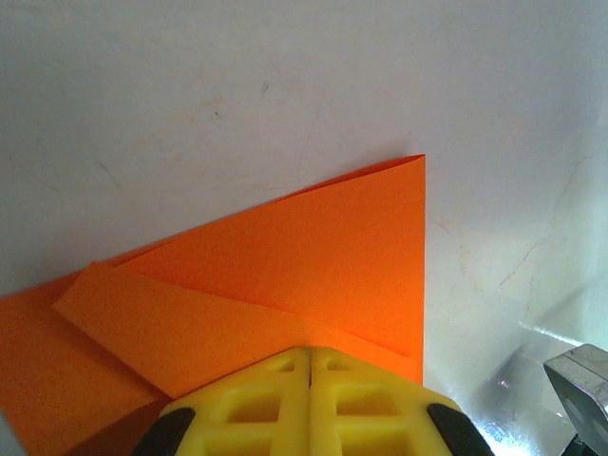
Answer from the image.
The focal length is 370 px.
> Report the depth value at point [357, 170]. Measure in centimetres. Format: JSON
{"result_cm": 9.1}
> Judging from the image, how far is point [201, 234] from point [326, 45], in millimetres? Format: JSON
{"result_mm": 46}
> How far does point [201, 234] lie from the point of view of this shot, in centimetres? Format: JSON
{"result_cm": 6.8}
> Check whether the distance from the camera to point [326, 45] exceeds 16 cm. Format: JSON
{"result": false}
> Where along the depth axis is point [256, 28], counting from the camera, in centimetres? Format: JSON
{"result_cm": 6.7}
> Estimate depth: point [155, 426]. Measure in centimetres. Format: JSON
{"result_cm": 6.0}
